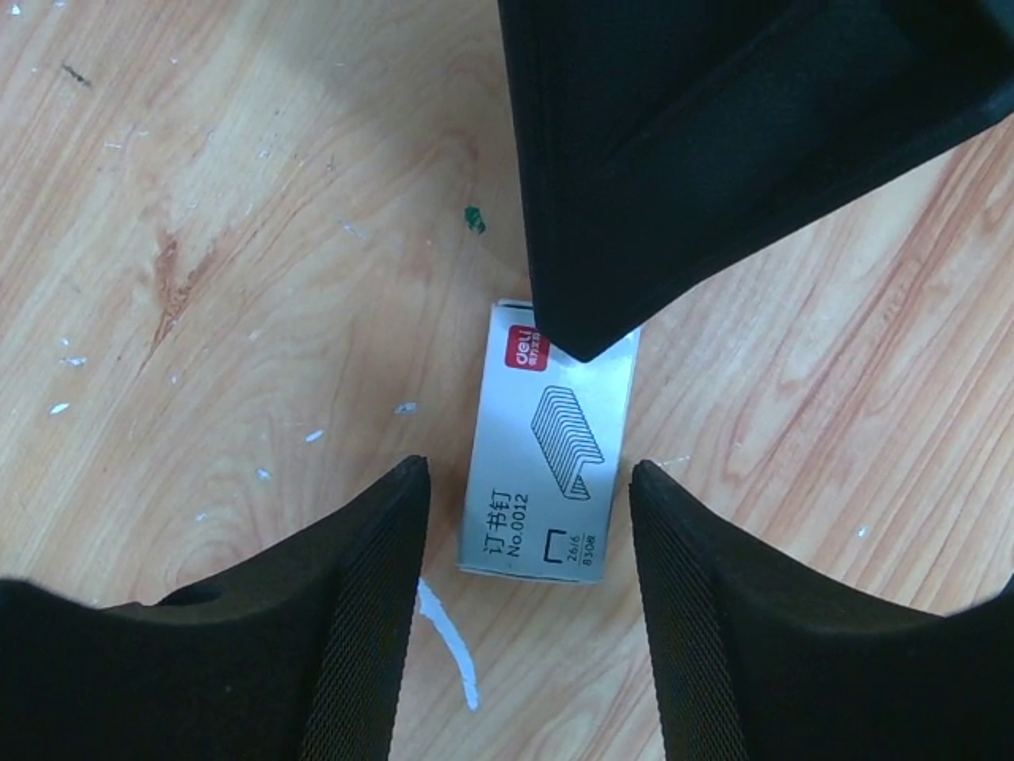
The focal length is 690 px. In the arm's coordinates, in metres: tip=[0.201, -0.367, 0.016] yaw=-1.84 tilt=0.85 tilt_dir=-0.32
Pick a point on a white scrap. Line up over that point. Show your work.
White scrap: at (471, 685)
Going straight down, the gripper lands at: (528, 472)
Gap right in the picture ≈ -0.013 m
Gap up in the picture ≈ -0.050 m
Picture right, in the arm's axes = (cos(yaw), sin(yaw)) = (cos(-1.84), sin(-1.84)) = (-0.266, -0.964)
Picture up, in the arm's axes = (-sin(yaw), cos(yaw)) = (0.964, -0.266)
Move = gap right * picture right + gap up * picture up = -0.013 * (-0.266, -0.964) + (-0.050) * (0.964, -0.266) = (-0.045, 0.026) m
Target = tip + move = (0.201, -0.367) + (-0.045, 0.026) = (0.156, -0.341) m
Distance to move = sqrt((-0.045)^2 + 0.026^2) = 0.052 m
Lined up already (within 0.02 m)? 0.052 >= 0.02, so no
